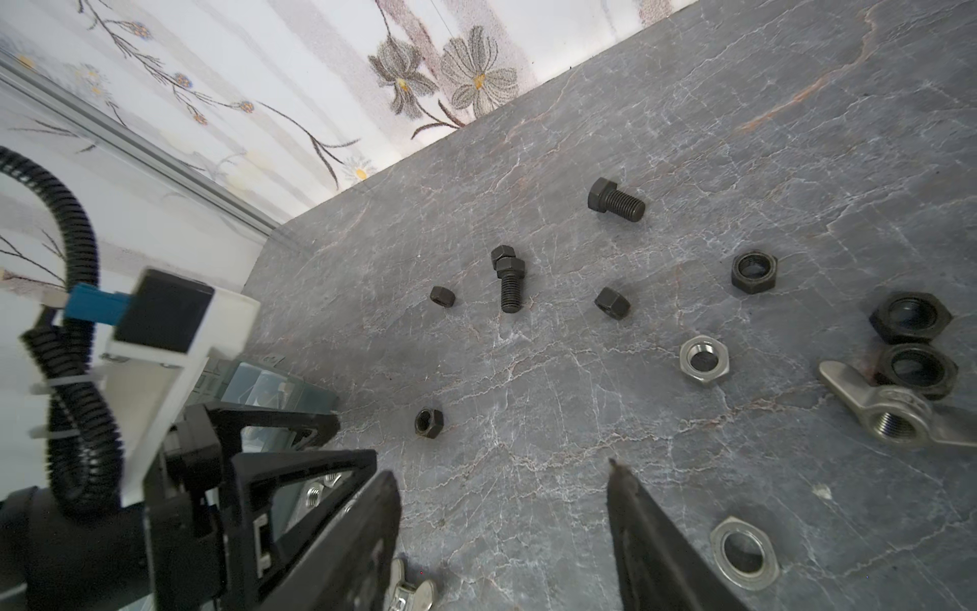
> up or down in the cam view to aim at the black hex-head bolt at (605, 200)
Up.
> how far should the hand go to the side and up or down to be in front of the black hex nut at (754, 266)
Right by 15.0 centimeters, up by 1.0 centimeters.
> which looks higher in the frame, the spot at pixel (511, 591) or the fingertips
The fingertips.
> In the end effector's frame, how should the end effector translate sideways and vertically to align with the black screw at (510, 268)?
Right by 1.1 centimeters, down by 2.3 centimeters.
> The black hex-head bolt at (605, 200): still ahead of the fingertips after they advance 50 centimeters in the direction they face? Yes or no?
No.
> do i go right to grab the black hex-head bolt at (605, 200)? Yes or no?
Yes.
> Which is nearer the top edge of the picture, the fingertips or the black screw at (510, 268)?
The black screw at (510, 268).
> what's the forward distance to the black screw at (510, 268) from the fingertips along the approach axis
19.9 centimeters.
